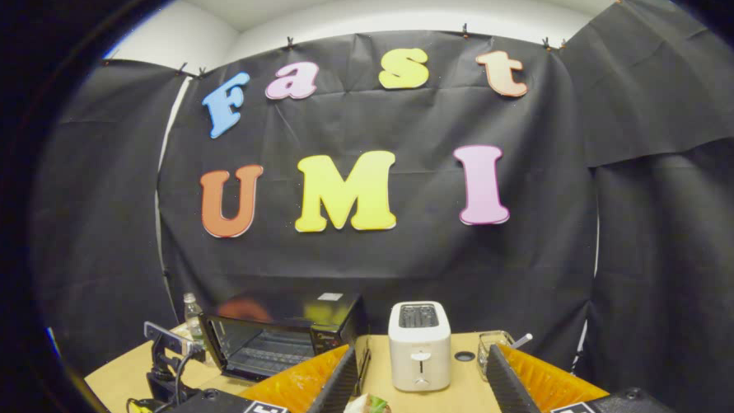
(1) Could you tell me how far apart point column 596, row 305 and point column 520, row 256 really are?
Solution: roughly 35.9 cm
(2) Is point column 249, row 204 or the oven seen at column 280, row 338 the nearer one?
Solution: the oven seen at column 280, row 338
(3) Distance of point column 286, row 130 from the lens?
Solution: roughly 98.3 cm
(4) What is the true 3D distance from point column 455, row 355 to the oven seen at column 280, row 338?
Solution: roughly 45.9 cm
